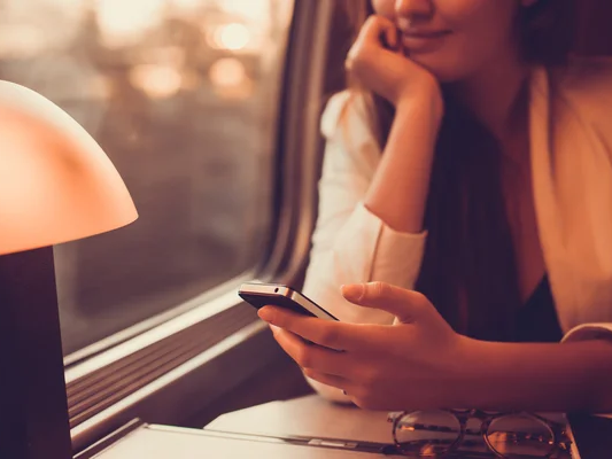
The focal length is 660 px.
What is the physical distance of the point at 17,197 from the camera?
437 millimetres

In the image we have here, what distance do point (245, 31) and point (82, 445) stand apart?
1.15 metres

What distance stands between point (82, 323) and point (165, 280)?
33 centimetres

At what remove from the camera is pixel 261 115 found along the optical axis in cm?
181

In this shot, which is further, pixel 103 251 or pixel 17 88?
pixel 103 251

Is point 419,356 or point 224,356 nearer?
point 419,356

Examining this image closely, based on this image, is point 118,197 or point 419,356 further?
point 419,356

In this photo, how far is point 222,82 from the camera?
1636 mm

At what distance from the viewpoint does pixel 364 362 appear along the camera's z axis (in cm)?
69

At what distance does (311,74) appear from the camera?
1.81 metres

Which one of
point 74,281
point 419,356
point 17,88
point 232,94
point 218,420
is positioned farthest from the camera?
point 232,94

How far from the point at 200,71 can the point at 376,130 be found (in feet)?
1.81

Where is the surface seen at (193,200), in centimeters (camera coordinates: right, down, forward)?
(-27, -7, 160)

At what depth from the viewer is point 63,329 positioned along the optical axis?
1.07 metres

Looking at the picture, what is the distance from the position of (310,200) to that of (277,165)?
0.44 ft

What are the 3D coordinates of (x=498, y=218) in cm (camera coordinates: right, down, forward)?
(33, -2, 112)

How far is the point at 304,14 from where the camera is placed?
70.0 inches

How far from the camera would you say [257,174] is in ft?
6.00

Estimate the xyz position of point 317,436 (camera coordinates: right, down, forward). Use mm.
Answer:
(14, 253, 806)

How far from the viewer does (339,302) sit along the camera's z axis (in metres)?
1.01

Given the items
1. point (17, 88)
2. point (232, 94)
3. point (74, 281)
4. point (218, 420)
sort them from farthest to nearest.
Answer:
point (232, 94)
point (74, 281)
point (218, 420)
point (17, 88)

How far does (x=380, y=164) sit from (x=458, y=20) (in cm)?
25
